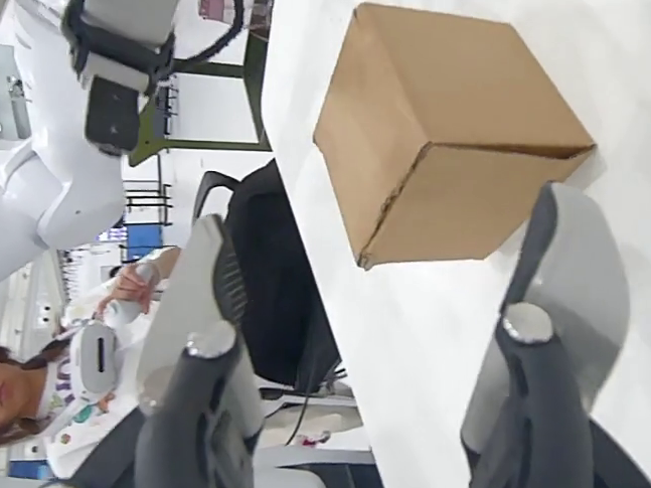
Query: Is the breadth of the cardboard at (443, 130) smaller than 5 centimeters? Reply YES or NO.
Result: NO
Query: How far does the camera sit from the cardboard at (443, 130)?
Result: 16.5 centimeters
